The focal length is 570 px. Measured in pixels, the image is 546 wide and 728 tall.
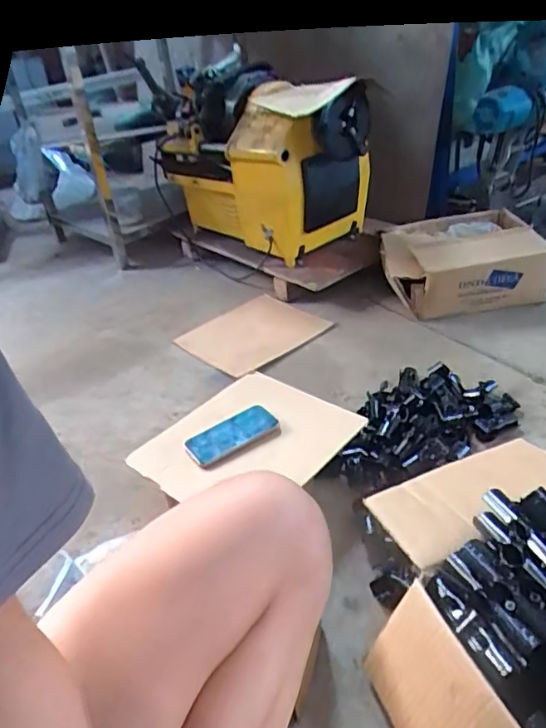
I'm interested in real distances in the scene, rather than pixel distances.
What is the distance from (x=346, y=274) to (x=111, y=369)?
62.3 cm

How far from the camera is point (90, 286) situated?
179.9cm

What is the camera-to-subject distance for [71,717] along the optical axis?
12.81 inches

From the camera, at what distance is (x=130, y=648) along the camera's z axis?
0.423 m

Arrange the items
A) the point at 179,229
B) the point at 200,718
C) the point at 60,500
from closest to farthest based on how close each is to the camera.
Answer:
the point at 60,500 → the point at 200,718 → the point at 179,229

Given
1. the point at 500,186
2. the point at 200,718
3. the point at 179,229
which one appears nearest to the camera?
the point at 200,718

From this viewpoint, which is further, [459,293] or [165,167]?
[165,167]

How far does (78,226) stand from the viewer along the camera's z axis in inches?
78.97

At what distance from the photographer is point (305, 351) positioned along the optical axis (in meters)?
1.345

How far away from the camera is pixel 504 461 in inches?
30.16

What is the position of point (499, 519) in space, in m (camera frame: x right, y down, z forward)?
(0.258, 0.178, 0.649)

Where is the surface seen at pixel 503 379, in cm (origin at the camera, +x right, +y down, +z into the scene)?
(47.5, 3.2, 117.1)

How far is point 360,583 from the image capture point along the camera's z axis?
0.796 meters

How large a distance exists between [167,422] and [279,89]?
916 millimetres

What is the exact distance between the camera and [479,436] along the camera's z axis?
1.009 metres

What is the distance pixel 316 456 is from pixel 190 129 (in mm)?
1137

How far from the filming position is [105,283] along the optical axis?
1.795 m

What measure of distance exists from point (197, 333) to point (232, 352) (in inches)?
5.15

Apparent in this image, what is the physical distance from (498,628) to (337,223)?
1.221m

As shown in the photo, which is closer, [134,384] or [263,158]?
[134,384]

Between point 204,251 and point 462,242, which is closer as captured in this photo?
point 462,242

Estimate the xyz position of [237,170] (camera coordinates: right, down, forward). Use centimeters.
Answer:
(-9.5, -52.4, 153.6)

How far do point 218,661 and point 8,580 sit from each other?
182mm
